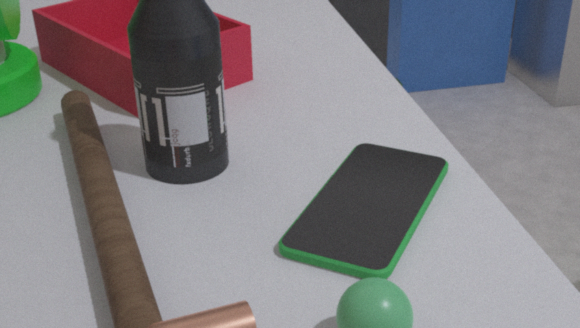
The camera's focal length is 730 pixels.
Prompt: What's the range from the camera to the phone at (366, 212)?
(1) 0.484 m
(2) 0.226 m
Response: (1)

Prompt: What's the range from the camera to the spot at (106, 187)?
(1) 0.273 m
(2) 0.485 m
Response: (2)

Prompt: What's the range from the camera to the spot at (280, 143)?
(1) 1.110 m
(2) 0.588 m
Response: (2)

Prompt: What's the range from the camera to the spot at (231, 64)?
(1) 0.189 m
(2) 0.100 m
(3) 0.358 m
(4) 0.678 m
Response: (4)

